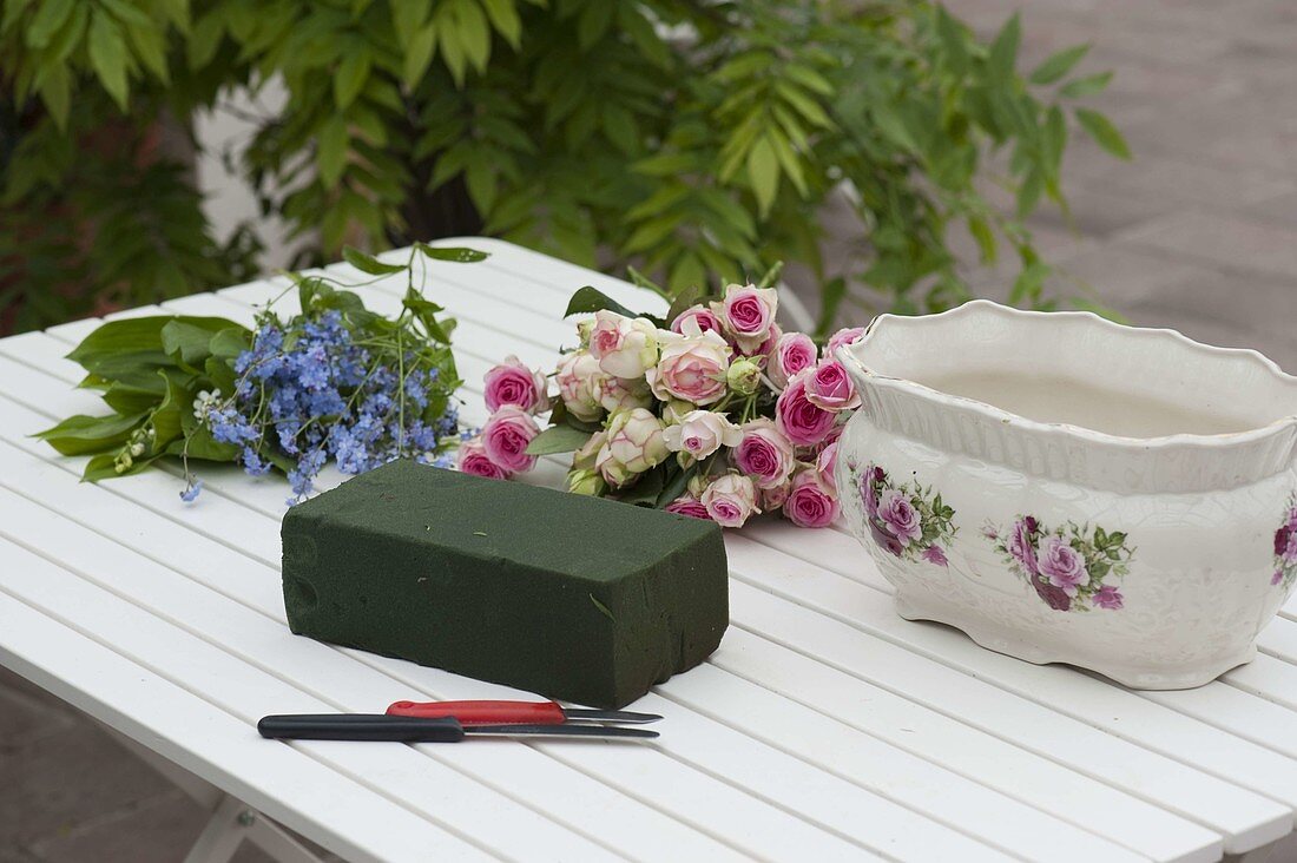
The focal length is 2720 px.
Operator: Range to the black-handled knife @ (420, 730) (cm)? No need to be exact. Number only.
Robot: 131
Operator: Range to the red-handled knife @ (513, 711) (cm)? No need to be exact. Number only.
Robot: 133
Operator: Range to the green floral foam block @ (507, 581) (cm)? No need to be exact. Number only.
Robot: 134
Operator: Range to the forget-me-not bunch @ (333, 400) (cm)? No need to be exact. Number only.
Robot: 160
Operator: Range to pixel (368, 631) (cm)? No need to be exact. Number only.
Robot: 139
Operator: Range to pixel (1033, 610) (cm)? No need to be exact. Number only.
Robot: 137
